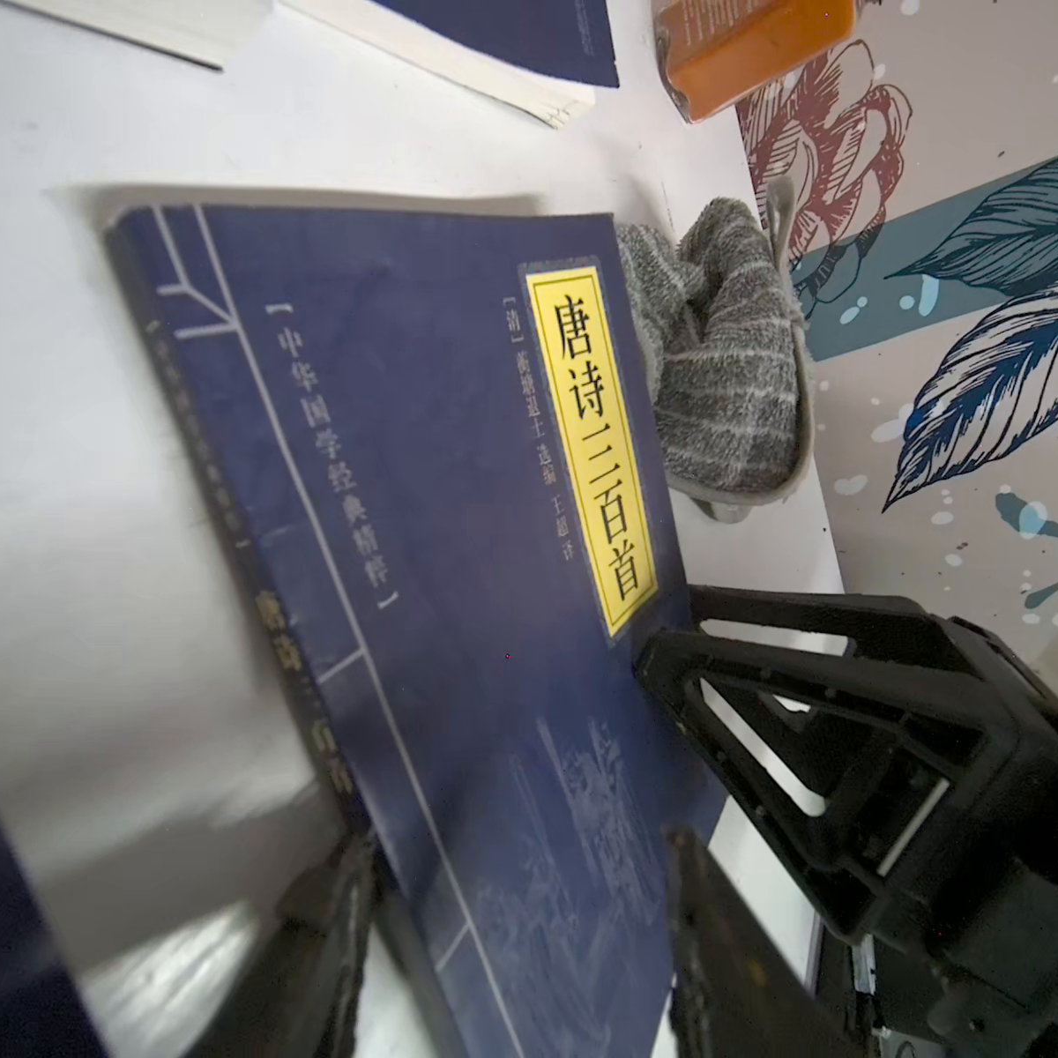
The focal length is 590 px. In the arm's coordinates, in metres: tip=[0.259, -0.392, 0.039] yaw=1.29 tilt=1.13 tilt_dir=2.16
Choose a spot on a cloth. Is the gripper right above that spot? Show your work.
Cloth: at (723, 394)
Spot straight below the gripper: (440, 844)
Gap right in the image ≈ 0.109 m
Gap up in the image ≈ 0.121 m
Image right, in the arm's axes = (cos(yaw), sin(yaw)) = (cos(1.29), sin(1.29)) = (0.277, 0.961)
Image up, in the arm's axes = (-sin(yaw), cos(yaw)) = (-0.961, 0.277)
Move = gap right × image right + gap up × image up = 0.109 × (0.277, 0.961) + 0.121 × (-0.961, 0.277) = (-0.086, 0.138) m
New position = tip + move = (0.259, -0.392) + (-0.086, 0.138) = (0.173, -0.254) m
Distance to move = √((-0.086)² + 0.138²) = 0.163 m
Lined up (within 0.02 m)? 0.163 ≥ 0.02, so no
